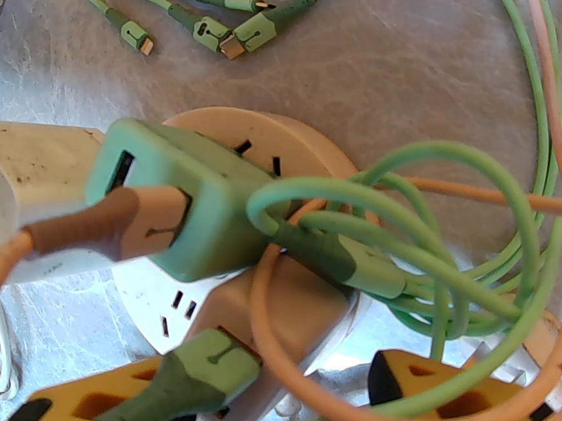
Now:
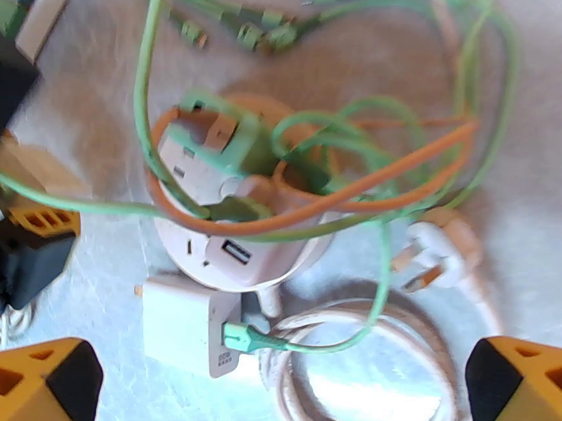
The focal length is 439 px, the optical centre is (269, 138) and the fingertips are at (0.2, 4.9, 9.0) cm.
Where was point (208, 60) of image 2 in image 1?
[159, 70]
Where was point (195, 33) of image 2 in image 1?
[138, 39]
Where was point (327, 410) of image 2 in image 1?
out of view
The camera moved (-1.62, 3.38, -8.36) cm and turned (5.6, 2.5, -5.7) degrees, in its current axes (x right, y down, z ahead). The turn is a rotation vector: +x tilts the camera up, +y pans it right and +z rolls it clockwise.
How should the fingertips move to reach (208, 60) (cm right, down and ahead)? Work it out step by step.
In image 1: (159, 70)
Lens distortion: small
With the camera's turn undone = (159, 70) rotated by (-5.6, -2.5, 5.7) degrees = (145, 101)
Parallax in x = 145 - 208 = -63 px
Pixels from centre = 145 - 269 = -124 px
Depth = (focal length * move right - pixels from centre * move ahead) / parallax = (439 * (-1.62) - (-124) * (-8.36)) / (-63) = (-711.18 - 1036.64) / (-63) = -1747.82 / (-63) = 27.7 cm
Right of the camera: about -4.0 cm
Down from the camera: about -5.1 cm
From the fingertips = (right, down, depth) - fingertips = (-4.0, -5.1, 27.7) - (0.2, 4.9, 9.0) = (-4.2, -10.0, 18.7) cm
Between the fingers? no
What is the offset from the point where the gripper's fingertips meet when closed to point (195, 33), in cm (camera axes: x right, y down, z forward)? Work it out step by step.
In image 1: (138, 39)
Lens distortion: small
With the camera's turn undone = (138, 39) rotated by (-5.6, -2.5, 5.7) degrees = (128, 69)
Parallax in x = 128 - 195 = -67 px
Pixels from centre = 128 - 269 = -141 px
Depth = (focal length * move right - pixels from centre * move ahead) / parallax = (439 * (-1.62) - (-141) * (-8.36)) / (-67) = (-711.18 - 1178.76) / (-67) = -1889.94 / (-67) = 28.2 cm
Right of the camera: about -4.9 cm
Down from the camera: about -7.0 cm
From the fingertips = (right, down, depth) - fingertips = (-4.9, -7.0, 28.2) - (0.2, 4.9, 9.0) = (-5.1, -11.9, 19.2) cm
Between the fingers? no
